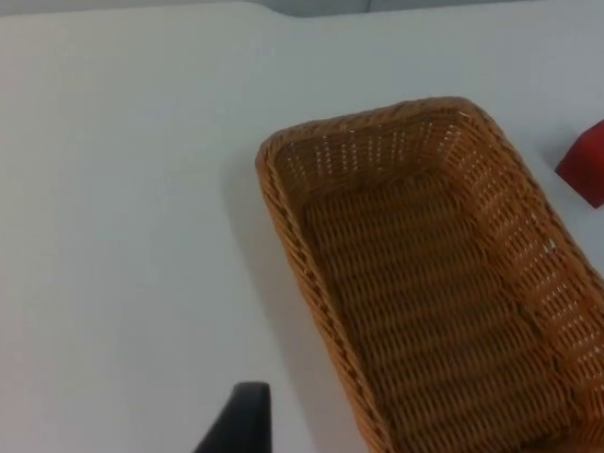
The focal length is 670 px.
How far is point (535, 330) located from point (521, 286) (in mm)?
35

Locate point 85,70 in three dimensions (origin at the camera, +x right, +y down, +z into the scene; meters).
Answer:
(-0.190, -0.137, 0.595)

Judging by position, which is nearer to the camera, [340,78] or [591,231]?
[591,231]

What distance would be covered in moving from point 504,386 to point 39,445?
0.312 metres

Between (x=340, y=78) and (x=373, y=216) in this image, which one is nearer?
(x=373, y=216)

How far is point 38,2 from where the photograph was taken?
61.7 cm

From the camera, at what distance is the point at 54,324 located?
464mm

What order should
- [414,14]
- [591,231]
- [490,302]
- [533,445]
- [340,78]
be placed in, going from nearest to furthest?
[533,445] → [490,302] → [591,231] → [340,78] → [414,14]

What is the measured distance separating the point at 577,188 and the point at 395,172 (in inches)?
6.41

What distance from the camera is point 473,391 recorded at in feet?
1.529

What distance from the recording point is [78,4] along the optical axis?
2.066 ft

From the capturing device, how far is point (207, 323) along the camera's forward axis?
0.478 meters

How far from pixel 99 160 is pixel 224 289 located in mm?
155

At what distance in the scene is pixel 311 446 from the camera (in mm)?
440

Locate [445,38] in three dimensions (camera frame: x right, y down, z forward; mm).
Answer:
(142, -186, 676)

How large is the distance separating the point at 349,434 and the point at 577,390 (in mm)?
165

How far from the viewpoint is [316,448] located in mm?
440

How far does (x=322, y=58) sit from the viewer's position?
64.0cm

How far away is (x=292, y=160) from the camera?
508mm

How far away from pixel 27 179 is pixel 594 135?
457mm

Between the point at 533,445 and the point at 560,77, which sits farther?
the point at 560,77

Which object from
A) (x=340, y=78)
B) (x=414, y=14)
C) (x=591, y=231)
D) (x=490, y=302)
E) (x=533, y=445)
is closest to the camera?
(x=533, y=445)

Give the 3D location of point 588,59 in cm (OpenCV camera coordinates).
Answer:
(28.5, -16.6, 68.5)
